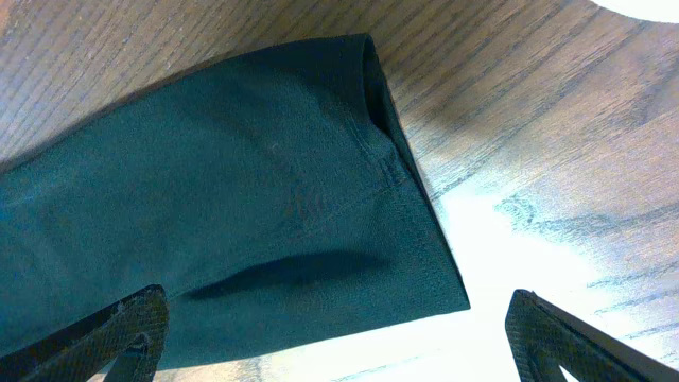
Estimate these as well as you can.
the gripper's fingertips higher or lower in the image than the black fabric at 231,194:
lower
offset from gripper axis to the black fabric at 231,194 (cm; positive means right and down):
[-4.9, -0.3]
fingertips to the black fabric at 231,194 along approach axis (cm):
7.1
